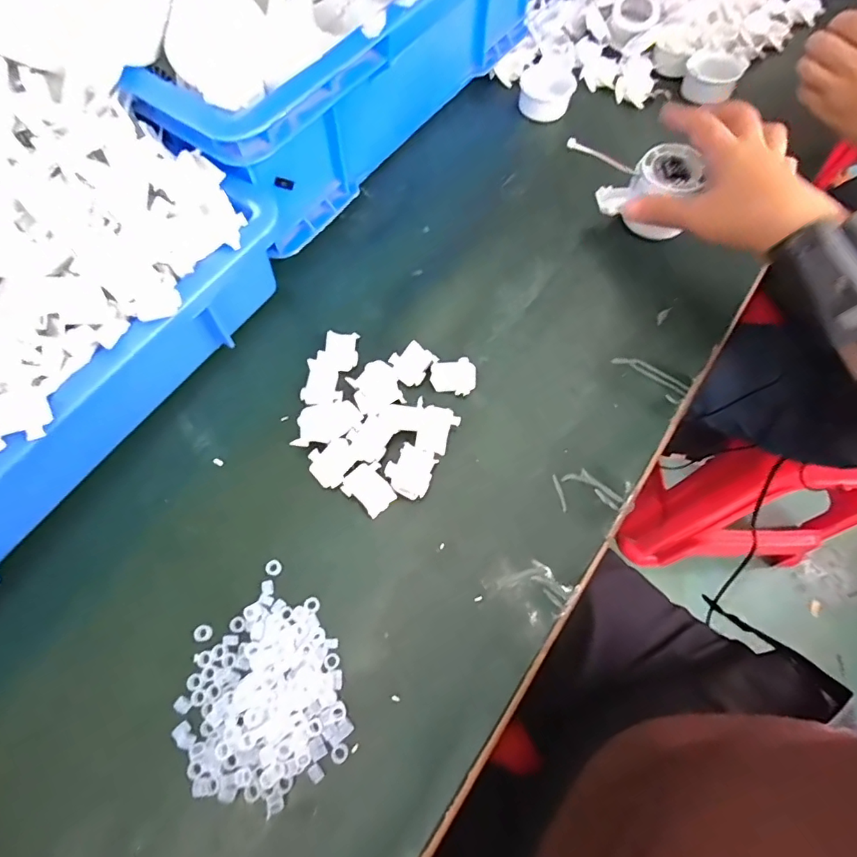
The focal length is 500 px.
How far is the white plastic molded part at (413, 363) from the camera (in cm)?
37.6
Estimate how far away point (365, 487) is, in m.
0.336
